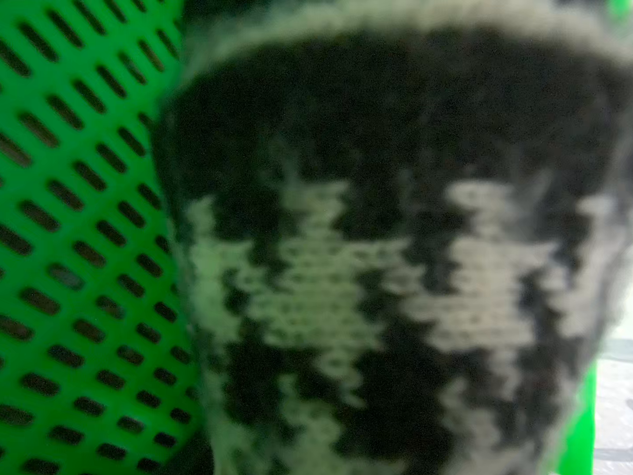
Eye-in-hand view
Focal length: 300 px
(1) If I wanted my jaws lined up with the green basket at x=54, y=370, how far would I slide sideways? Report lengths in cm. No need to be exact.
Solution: left by 6 cm
